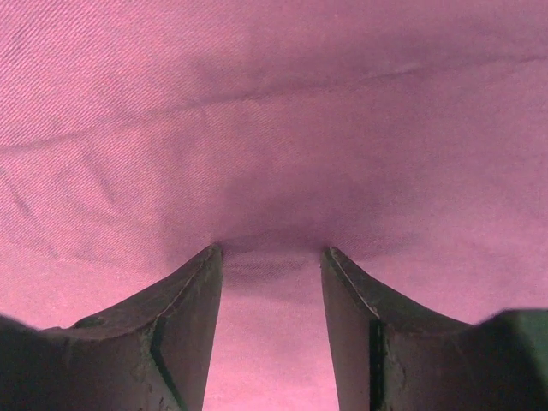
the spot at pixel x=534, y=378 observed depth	0.032 m
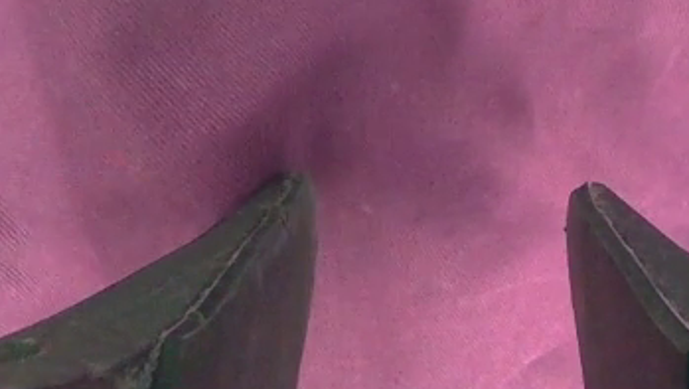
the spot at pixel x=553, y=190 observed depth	0.172 m
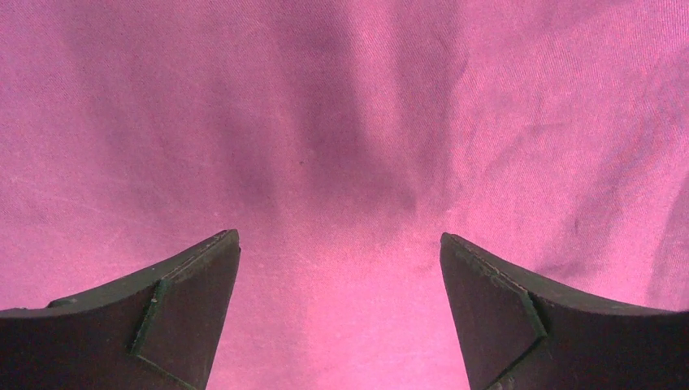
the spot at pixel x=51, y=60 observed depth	0.137 m
